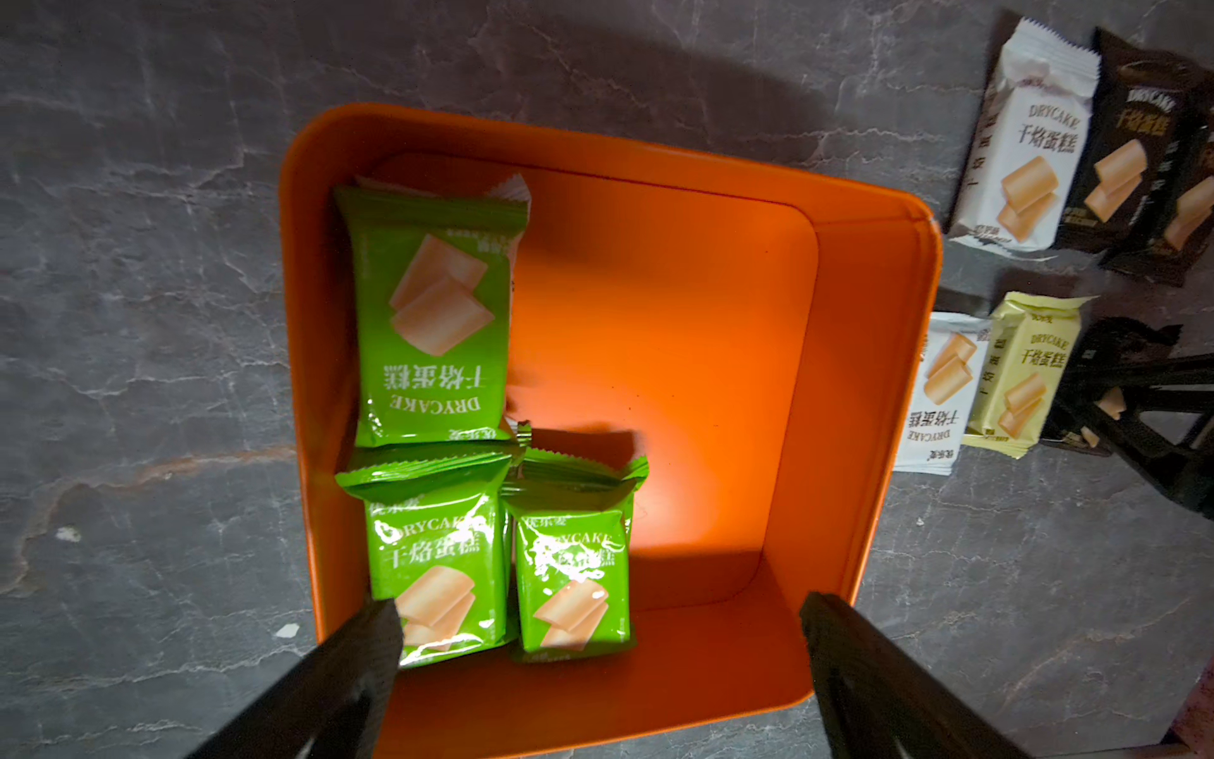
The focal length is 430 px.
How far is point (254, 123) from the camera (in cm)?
13.5
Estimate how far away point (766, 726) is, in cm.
26.4
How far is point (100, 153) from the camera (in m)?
0.13
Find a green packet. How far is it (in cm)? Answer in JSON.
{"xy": [432, 248], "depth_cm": 12.5}
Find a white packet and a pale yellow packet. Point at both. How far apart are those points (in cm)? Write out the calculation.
White packet: pixel (1030, 135), depth: about 18.3 cm
Pale yellow packet: pixel (1034, 330), depth: about 21.2 cm
Gap in the image plane: about 8.2 cm
Depth gap = 21.2 - 18.3 = 2.9 cm
Distance = sqrt(gap in the image plane^2 + depth gap^2) = sqrt(8.2^2 + 2.9^2) = 8.7 cm
